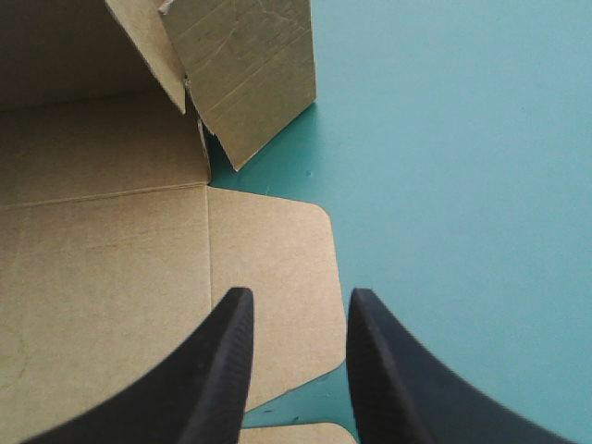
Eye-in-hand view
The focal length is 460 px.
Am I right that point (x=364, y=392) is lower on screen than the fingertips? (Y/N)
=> Y.
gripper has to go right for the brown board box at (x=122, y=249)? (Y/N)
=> N
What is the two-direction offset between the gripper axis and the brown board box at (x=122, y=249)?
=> It's 13.7 centimeters left and 8.9 centimeters down.
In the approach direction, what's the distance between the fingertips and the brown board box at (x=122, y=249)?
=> About 21.8 centimeters along the axis.
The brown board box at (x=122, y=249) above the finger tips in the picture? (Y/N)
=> Y.
